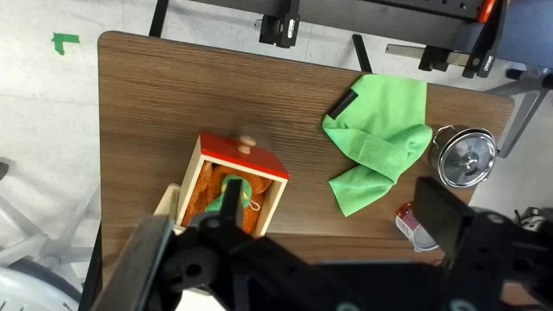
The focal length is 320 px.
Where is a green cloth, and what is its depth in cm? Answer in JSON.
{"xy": [376, 125], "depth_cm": 48.8}
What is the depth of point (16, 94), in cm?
104.4
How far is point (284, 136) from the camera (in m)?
0.471
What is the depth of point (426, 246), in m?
0.556
